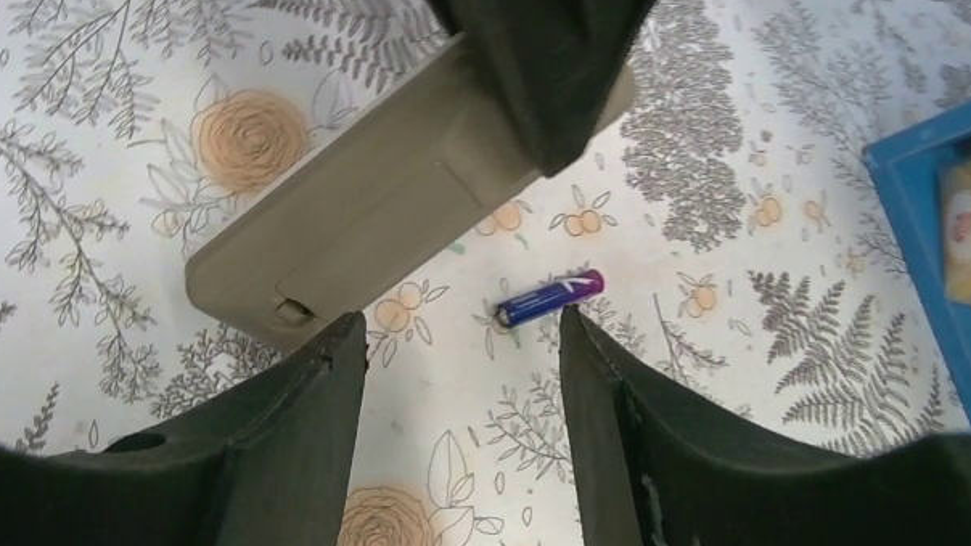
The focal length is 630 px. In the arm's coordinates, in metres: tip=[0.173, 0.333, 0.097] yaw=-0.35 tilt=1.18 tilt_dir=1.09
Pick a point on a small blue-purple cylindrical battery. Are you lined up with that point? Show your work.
Small blue-purple cylindrical battery: pixel (566, 291)
Spot straight below the gripper: (398, 362)
Gap right in the image ≈ 0.061 m
Gap up in the image ≈ 0.028 m
Image right, in the arm's axes = (cos(yaw), sin(yaw)) = (cos(-0.35), sin(-0.35)) = (0.939, -0.343)
Image up, in the arm's axes = (-sin(yaw), cos(yaw)) = (0.343, 0.939)
Move = gap right · image right + gap up · image up = 0.061 · (0.939, -0.343) + 0.028 · (0.343, 0.939) = (0.067, 0.005) m
Goal = tip + move = (0.173, 0.333) + (0.067, 0.005) = (0.240, 0.338) m
Distance to move = √(0.067² + 0.005²) = 0.067 m
Lined up (within 0.02 m)? 0.067 ≥ 0.02, so no
